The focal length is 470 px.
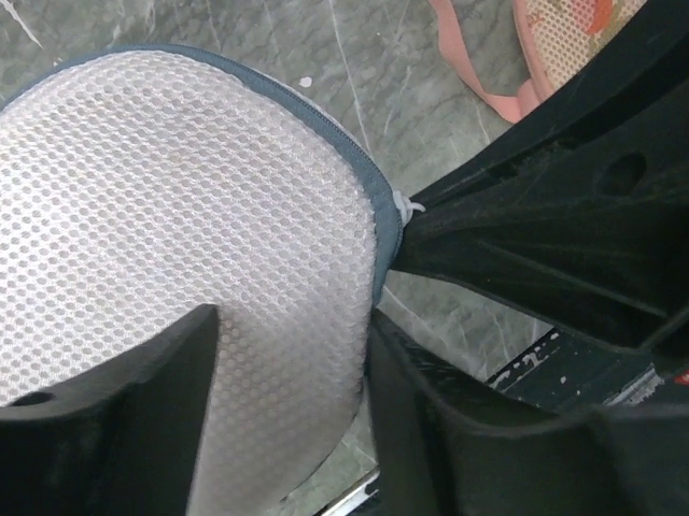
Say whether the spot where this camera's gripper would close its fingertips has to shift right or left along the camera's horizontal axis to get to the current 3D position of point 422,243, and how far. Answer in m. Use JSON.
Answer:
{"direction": "right", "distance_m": 0.039}

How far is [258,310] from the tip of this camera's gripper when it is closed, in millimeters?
14

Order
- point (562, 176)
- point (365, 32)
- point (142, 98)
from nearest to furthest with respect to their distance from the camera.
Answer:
point (562, 176) < point (142, 98) < point (365, 32)

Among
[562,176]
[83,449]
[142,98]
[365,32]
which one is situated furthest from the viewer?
[365,32]

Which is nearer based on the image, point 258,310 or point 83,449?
point 83,449

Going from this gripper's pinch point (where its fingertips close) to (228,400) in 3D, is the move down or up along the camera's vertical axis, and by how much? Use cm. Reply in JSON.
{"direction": "down", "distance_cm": 2.5}

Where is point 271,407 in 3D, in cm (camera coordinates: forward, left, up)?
(13.9, 2.2, -4.5)

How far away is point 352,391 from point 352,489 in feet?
0.631

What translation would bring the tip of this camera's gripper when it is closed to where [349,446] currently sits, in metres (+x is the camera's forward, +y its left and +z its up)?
(0.149, -0.020, -0.103)

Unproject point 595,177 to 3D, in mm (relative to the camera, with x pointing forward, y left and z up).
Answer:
(94, -49, 16)

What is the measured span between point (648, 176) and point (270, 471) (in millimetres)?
124

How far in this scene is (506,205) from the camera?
11.0cm

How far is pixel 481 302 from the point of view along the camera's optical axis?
308 mm

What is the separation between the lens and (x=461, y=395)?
80mm

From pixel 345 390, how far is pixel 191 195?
0.075 m

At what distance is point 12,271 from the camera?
132 millimetres

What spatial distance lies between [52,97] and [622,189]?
15.0cm

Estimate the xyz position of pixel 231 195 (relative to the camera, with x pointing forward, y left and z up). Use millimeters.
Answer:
(137, 34, 19)

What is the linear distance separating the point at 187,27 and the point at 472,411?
0.283 metres

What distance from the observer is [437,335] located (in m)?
0.304

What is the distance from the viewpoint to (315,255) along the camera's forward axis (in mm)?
136

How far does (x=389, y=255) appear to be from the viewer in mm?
137

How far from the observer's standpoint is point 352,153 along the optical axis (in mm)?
139

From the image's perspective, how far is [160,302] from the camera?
0.137 m

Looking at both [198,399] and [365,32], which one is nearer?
[198,399]

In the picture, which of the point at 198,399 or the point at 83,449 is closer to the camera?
the point at 83,449

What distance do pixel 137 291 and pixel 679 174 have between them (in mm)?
133
